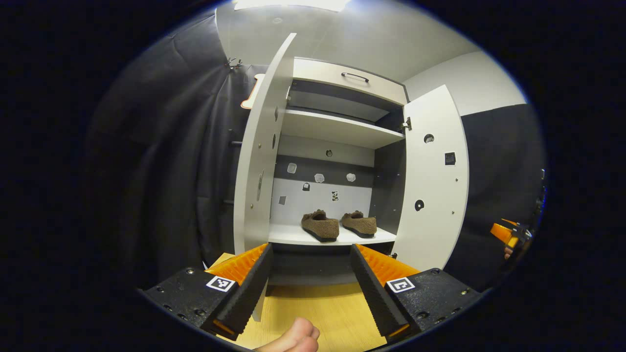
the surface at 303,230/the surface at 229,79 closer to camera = surface at 303,230
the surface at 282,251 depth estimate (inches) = 25
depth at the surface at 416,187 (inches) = 17
